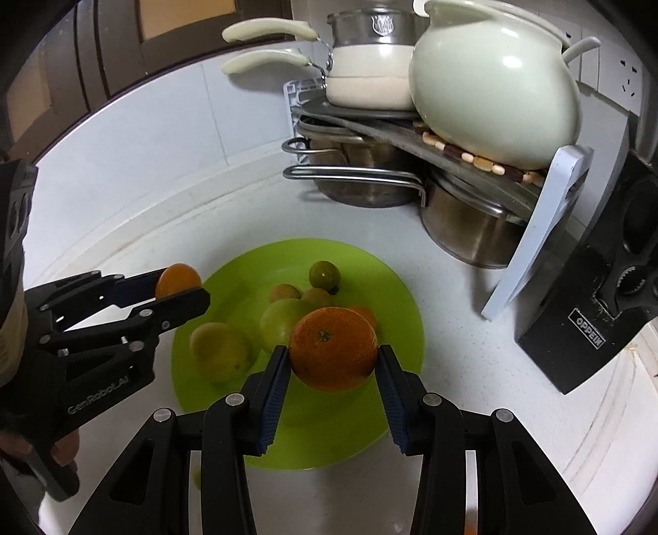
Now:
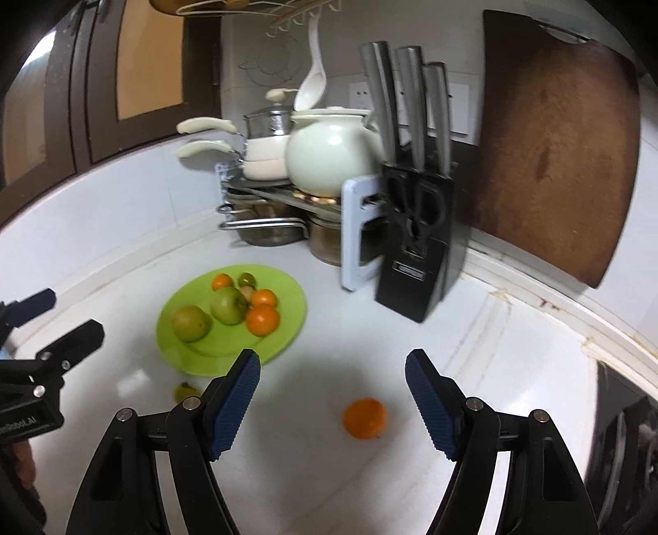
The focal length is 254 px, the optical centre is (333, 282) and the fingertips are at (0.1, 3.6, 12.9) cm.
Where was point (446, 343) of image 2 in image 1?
[577, 426]
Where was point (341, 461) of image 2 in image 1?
out of view
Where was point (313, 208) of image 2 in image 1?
[452, 167]
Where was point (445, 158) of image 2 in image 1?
out of view
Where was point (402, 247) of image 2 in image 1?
[594, 292]
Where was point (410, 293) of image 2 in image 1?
[569, 353]
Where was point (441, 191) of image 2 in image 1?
out of view
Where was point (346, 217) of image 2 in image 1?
[543, 213]
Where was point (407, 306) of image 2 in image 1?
[556, 367]
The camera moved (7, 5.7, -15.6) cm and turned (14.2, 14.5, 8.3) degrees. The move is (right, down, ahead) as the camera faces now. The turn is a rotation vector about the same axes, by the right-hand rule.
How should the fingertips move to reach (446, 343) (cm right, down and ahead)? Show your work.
In image 1: (577, 426)
Lens distortion: too large to triangulate
Depth by eye: about 29.6 cm
Right of the camera: about 14.4 cm
Down from the camera: about 7.8 cm
Offset = (right, down, depth) - fingertips = (14.4, 7.8, 29.6) - (0.1, 3.6, 12.9) = (14.3, 4.2, 16.7) cm
Between the fingers? no
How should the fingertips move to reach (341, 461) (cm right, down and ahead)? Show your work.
In image 1: out of view, so can't triangulate
Depth by eye: about 18.6 cm
Right of the camera: about 0.8 cm
Down from the camera: about 16.1 cm
Offset = (right, down, depth) - fingertips = (0.8, 16.1, 18.6) - (0.1, 3.6, 12.9) = (0.7, 12.5, 5.7) cm
Between the fingers? no
